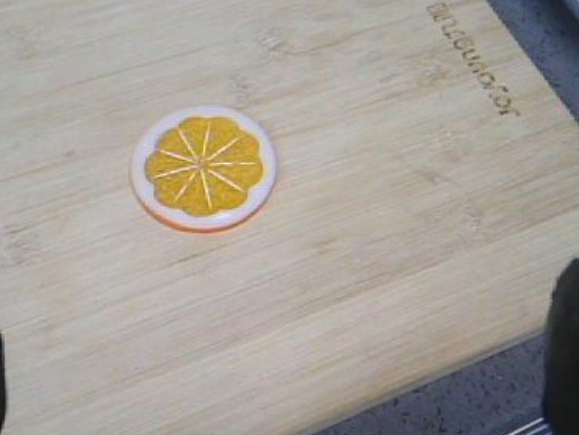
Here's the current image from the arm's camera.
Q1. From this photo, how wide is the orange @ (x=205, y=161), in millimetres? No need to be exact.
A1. 56 millimeters.

